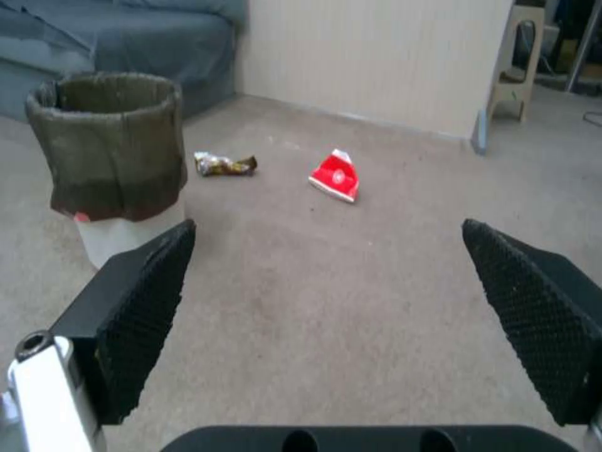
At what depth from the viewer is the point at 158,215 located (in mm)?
577

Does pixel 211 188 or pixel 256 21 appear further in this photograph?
pixel 256 21

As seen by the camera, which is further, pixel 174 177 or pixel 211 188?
pixel 211 188

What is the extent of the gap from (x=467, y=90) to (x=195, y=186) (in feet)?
3.898

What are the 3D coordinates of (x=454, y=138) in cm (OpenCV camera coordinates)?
(69.8, -30.5, 138.3)

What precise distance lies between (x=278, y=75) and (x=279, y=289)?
1230 millimetres

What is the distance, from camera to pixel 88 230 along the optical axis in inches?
20.81

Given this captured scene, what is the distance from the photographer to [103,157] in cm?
46.6

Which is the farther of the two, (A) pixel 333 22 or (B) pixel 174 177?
(A) pixel 333 22

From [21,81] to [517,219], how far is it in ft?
5.890

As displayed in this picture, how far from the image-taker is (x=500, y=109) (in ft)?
6.065

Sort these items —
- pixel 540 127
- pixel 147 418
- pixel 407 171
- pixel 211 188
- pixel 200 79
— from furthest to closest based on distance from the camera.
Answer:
pixel 540 127 → pixel 200 79 → pixel 407 171 → pixel 211 188 → pixel 147 418

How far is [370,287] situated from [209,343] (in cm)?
32.2

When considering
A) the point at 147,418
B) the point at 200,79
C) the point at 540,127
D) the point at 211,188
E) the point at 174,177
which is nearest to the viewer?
the point at 147,418

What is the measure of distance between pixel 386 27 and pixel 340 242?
0.965 metres

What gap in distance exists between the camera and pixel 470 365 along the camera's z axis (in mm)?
502

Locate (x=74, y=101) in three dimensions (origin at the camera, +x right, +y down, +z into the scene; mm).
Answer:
(-450, -188, 599)

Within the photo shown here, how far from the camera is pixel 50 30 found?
3.203 ft

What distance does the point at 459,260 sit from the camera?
2.331 ft

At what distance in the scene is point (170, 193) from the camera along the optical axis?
588mm

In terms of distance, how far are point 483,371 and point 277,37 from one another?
1.431 metres

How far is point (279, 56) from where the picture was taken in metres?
1.566

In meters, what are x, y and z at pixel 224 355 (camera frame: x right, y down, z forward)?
(-0.121, 0.152, 0.483)
